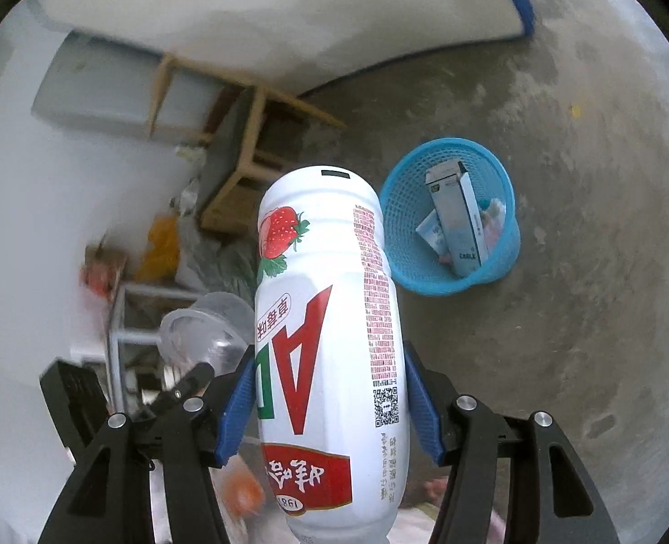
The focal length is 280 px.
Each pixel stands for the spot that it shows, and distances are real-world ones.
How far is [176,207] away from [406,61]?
1857 mm

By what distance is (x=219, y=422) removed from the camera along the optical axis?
67mm

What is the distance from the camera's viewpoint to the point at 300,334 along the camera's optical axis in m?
0.090

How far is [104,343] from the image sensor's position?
32.83 inches

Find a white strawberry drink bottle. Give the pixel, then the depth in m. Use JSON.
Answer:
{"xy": [331, 345], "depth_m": 0.087}

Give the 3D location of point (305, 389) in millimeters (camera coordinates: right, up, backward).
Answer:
(-9, -37, -82)

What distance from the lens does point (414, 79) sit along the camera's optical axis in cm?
72.9

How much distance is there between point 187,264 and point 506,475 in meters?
1.906

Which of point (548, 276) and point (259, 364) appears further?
point (548, 276)

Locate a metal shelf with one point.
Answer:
(122, 327)

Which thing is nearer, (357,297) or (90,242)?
(357,297)

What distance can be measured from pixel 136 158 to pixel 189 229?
1.017m

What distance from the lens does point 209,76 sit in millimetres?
1276

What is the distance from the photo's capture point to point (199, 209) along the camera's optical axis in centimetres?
86.6

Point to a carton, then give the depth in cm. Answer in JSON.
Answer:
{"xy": [462, 222], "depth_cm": 43.7}

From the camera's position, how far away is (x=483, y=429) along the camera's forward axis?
0.060 meters

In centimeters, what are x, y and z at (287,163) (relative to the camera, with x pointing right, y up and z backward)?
(-21.1, 49.6, -120.0)

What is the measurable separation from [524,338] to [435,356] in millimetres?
211

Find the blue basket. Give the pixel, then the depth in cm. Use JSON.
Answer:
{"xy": [403, 200], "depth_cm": 50.9}

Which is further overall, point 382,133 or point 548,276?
point 382,133

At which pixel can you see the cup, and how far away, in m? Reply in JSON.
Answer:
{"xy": [204, 331], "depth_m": 0.216}

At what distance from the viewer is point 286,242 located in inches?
4.30
